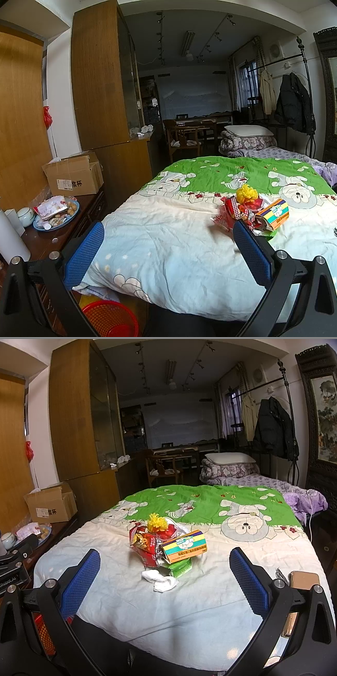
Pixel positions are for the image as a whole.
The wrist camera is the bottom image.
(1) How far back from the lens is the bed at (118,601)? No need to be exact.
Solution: 30 cm.
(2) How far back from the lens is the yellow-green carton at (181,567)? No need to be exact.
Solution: 35 cm.
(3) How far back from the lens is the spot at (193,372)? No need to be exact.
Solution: 242 cm.
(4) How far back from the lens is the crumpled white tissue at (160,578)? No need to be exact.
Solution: 33 cm.
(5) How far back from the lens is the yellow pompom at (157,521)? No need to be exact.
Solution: 39 cm.
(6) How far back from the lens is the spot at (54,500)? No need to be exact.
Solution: 93 cm.
